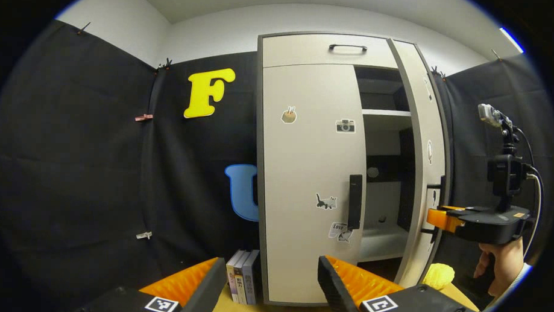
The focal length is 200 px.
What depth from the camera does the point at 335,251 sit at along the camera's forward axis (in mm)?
429

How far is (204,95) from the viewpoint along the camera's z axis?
0.918 m

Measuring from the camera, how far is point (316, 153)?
1.472 feet

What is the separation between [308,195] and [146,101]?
102.6 cm

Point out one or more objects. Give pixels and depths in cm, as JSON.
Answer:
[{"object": "shelves", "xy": [384, 113], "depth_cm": 45.8}, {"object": "handle", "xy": [347, 48], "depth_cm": 45.9}]

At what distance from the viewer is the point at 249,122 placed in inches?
35.13

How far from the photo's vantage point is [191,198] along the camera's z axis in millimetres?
877

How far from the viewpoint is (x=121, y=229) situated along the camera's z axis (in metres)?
0.619

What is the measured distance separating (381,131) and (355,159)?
38.7 centimetres

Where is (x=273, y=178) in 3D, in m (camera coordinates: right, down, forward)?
(-0.009, 0.061, 0.460)

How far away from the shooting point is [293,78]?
1.553ft

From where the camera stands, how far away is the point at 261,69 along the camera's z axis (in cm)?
49.2

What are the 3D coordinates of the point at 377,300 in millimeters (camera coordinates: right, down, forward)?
(51, 79, 59)

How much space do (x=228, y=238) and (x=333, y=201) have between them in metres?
0.664

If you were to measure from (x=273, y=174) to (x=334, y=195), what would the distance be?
0.157 metres

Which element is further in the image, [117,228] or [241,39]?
[241,39]

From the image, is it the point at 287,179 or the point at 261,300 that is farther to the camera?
the point at 261,300

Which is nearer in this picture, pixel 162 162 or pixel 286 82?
pixel 286 82
